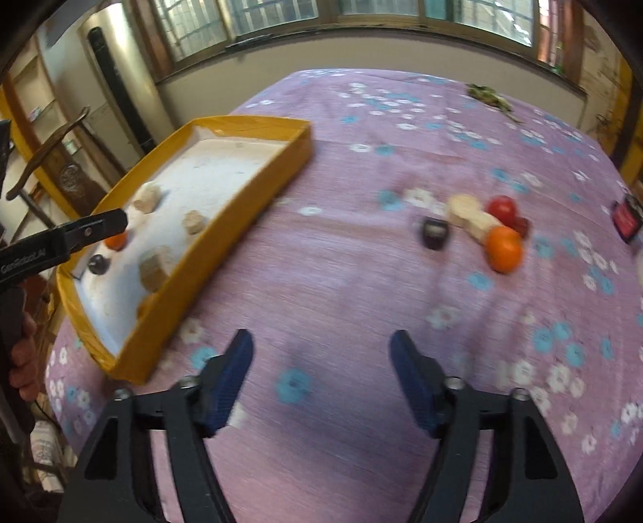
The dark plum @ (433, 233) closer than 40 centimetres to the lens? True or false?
true
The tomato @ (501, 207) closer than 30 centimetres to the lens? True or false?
true
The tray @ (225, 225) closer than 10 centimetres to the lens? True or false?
false
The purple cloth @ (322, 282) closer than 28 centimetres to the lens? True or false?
true
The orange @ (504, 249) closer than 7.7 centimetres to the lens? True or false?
false
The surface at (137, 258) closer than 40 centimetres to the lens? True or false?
true
